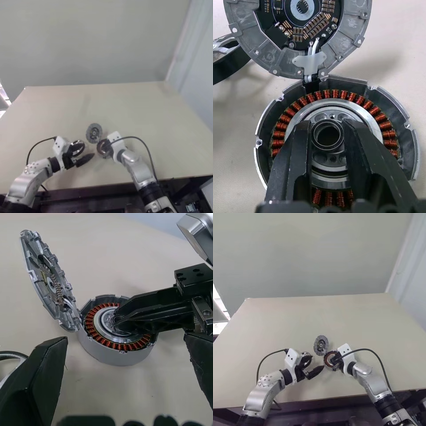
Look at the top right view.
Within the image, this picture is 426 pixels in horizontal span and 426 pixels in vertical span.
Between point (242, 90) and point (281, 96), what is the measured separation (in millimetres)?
61

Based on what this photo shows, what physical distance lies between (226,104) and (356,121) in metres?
0.12

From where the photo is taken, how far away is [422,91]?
0.15 m

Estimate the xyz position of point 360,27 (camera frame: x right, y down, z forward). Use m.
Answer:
(0.028, -0.053, 0.119)

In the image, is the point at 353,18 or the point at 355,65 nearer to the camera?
the point at 353,18

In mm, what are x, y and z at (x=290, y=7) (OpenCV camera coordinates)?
(-18, -61, 106)

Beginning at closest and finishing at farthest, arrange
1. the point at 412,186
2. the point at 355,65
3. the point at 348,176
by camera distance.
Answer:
the point at 348,176
the point at 412,186
the point at 355,65

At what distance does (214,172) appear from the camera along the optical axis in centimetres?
11.6

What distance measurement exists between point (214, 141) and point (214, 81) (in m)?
0.05

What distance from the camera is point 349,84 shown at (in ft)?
0.41

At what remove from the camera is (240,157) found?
12.2 centimetres

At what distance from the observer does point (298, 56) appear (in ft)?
0.38

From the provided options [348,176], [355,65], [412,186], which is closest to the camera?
[348,176]

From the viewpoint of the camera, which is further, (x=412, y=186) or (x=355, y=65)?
(x=355, y=65)

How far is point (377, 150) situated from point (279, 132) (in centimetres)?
6.2

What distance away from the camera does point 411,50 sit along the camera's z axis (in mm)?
175

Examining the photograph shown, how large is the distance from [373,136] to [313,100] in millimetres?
53

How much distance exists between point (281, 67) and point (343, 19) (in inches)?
2.00

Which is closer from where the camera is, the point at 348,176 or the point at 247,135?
the point at 348,176

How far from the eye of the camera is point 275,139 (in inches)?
4.26

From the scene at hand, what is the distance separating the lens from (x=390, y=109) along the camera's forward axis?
11.6cm

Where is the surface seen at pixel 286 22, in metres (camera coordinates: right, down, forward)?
(-0.021, -0.053, 0.109)

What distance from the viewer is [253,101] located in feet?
0.49
